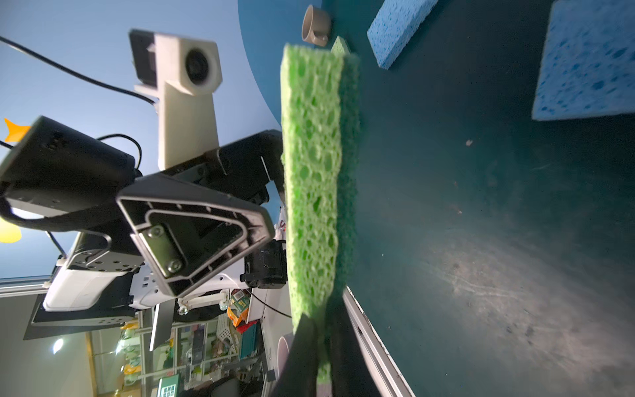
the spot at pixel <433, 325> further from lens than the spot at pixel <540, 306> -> Yes
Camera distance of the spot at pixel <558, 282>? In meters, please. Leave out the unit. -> 0.154
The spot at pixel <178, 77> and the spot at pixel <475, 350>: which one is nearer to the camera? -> spot at pixel <178, 77>
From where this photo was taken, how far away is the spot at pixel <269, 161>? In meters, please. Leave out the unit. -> 0.206
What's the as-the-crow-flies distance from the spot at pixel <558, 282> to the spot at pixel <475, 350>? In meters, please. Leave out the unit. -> 0.091
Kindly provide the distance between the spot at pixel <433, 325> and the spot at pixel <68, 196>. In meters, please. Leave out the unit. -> 0.340
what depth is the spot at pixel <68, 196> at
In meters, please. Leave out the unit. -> 0.162
